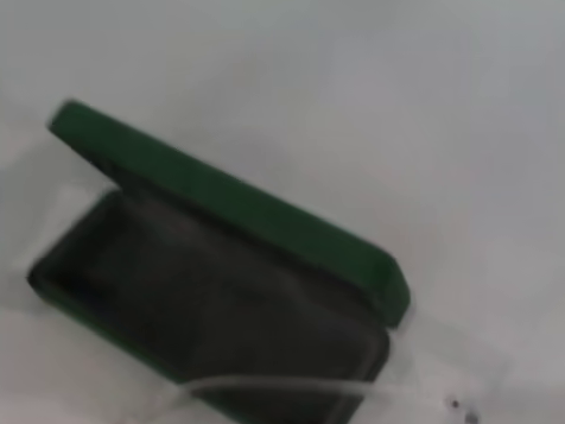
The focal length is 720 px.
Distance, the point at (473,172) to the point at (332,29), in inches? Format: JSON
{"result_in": 5.2}

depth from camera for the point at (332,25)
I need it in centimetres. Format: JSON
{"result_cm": 43.6}

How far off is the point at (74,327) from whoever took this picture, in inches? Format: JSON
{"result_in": 13.2}

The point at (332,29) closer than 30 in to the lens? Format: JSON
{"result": true}

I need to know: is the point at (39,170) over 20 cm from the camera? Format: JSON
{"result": true}

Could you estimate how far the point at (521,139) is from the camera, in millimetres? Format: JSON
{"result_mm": 375}

